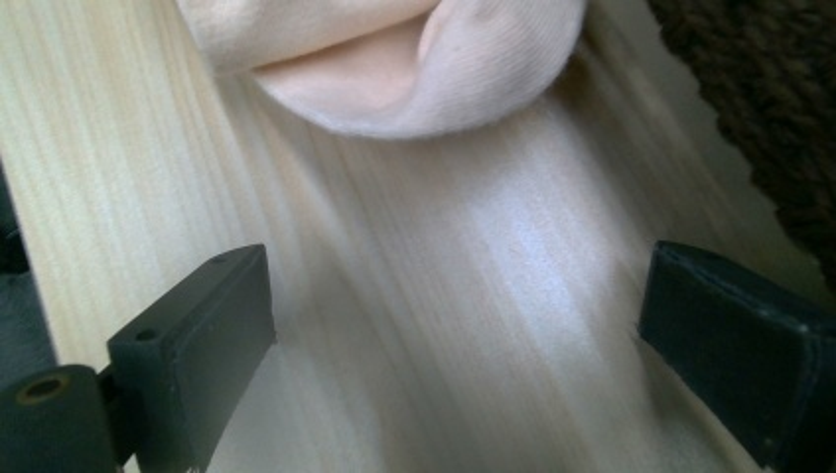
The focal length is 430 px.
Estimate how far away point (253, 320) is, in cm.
8.2
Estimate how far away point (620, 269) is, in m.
0.100
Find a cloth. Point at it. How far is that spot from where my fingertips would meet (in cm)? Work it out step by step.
Where the fingertips would meet: at (450, 269), depth: about 11.2 cm
Cloth: at (395, 60), depth: about 10.1 cm
Ahead = object depth - fingertip depth = 10.1 - 11.2 = -1.1 cm
Right of the fingertips: about -1.4 cm
Down from the fingertips: about -5.0 cm
Distance = sqrt(ahead^2 + right^2 + down^2) = sqrt((-1.1)^2 + (-1.4)^2 + (-5.0)^2) = 5.3 cm
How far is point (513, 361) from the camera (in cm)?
9.8
